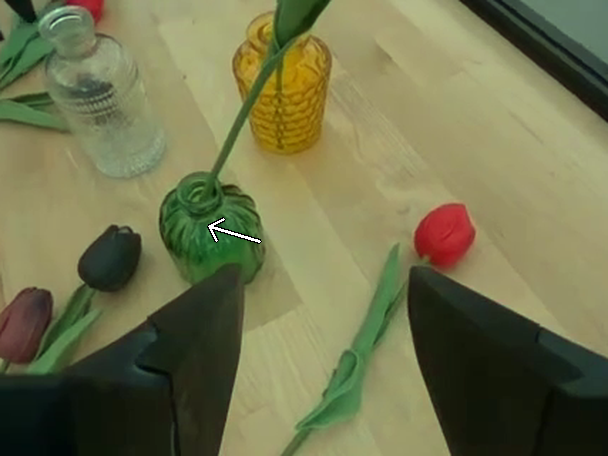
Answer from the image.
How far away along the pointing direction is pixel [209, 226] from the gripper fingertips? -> 156 mm
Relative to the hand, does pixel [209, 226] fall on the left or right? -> left
